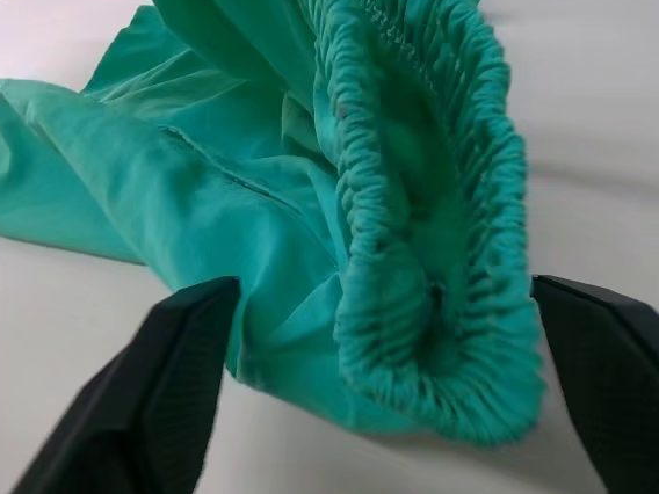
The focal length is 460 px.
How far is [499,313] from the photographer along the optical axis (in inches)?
2.84

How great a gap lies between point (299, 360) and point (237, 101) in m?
0.128

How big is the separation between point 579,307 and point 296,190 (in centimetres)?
8.4

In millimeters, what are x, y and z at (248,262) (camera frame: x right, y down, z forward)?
(-20, 4, 116)

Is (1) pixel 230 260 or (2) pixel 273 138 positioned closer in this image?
(1) pixel 230 260

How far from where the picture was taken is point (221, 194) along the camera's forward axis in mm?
134

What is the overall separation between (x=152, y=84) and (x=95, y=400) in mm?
196

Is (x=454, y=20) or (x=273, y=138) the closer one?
(x=454, y=20)

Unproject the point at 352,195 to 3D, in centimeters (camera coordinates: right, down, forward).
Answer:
(0.4, -0.9, 7.5)

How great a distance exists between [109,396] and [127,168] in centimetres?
9.8

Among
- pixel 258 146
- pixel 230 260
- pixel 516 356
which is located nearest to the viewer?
pixel 516 356

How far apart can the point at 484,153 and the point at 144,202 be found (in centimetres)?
10.1

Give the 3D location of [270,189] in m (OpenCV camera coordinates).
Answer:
(-0.018, -0.017, 0.139)

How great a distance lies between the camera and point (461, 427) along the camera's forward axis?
0.068 metres

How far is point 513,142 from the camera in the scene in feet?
0.239

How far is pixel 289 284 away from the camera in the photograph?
4.31 inches

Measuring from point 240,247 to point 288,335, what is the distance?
0.033 meters

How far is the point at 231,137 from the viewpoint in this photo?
18.0cm

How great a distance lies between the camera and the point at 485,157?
74 millimetres

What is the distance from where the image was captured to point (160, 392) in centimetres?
6.3

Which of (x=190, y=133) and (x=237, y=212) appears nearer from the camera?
(x=237, y=212)

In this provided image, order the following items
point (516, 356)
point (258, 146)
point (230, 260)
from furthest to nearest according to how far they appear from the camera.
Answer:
point (258, 146) → point (230, 260) → point (516, 356)

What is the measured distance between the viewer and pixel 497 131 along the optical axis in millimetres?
73
